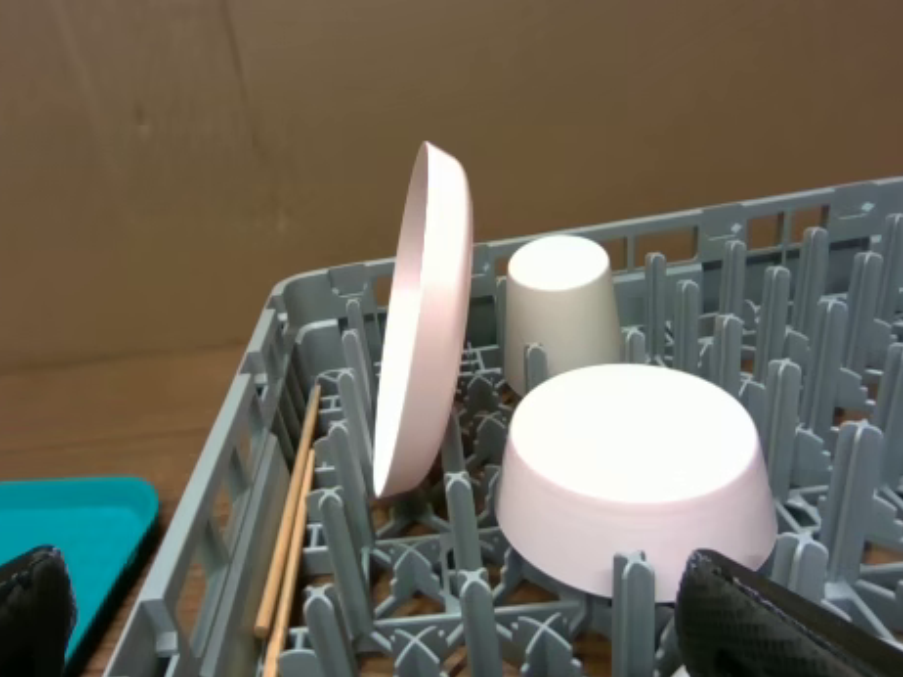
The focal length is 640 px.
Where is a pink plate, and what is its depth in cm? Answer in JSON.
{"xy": [423, 345], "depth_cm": 25.4}
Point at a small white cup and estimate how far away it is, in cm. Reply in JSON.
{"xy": [561, 296], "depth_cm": 35.0}
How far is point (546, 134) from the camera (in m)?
0.542
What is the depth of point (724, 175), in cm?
54.5
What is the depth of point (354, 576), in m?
0.280
